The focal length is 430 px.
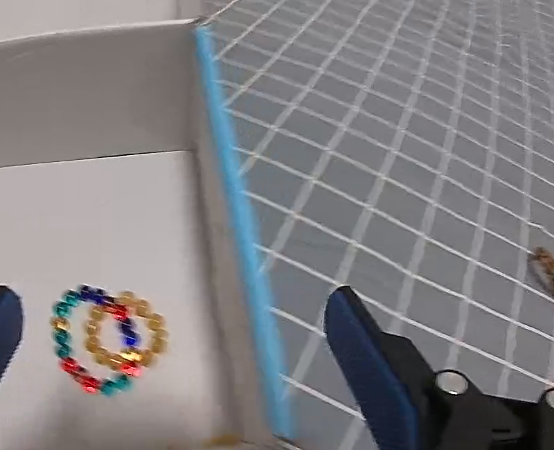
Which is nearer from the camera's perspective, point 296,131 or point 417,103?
point 296,131

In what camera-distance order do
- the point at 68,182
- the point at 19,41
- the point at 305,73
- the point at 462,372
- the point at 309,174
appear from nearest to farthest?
the point at 19,41, the point at 462,372, the point at 68,182, the point at 309,174, the point at 305,73

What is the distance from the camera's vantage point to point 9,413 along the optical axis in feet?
0.679

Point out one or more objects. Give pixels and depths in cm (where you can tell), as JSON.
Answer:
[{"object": "white open box", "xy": [1, 104], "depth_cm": 23.8}, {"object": "grey checked bedspread", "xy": [444, 145], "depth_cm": 39.4}, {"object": "multicolour bead bracelet", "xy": [64, 339]}, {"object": "amber bead bracelet", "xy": [157, 339]}]

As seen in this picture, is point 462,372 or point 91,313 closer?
point 91,313

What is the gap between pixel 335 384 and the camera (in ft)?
0.849

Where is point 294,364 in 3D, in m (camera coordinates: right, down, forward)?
(0.014, 0.088, 0.262)

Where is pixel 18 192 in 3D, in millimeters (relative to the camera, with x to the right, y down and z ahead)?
(-196, -22, 283)

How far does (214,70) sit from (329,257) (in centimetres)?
15.4

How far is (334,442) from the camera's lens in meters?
0.240

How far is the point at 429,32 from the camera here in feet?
1.724

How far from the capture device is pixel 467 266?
0.319 meters

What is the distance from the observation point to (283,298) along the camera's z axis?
28.3cm

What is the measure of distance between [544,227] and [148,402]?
14.74 inches

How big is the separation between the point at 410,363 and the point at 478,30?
2.075 ft

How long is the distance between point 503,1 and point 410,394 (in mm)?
813

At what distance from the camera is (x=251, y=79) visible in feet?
1.314

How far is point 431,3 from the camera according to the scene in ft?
1.893
